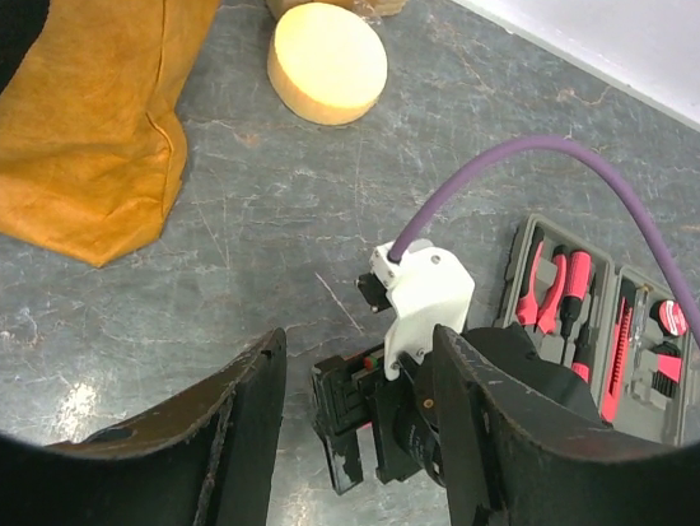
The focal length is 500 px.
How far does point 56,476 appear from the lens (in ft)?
0.14

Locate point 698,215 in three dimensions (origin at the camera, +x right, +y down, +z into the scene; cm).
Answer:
(46.9, -6.4, 65.3)

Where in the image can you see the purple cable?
(567, 144)

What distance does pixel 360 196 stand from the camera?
0.48 m

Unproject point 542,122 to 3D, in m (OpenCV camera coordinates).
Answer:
(0.230, -0.167, 0.590)

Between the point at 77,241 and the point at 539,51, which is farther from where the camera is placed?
the point at 539,51

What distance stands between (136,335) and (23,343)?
0.07 m

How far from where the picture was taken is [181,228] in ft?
1.35

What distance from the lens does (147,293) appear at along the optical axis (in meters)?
0.39

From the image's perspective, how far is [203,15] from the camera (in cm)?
38.4

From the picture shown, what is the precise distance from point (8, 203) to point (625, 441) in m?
0.39

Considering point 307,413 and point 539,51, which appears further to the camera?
point 539,51

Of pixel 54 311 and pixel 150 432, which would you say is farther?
pixel 54 311

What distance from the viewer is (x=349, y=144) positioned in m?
0.49

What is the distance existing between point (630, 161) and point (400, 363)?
1.663 feet

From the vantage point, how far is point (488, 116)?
1.841 ft

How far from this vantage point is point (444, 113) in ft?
1.77

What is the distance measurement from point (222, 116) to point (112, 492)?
1.432ft
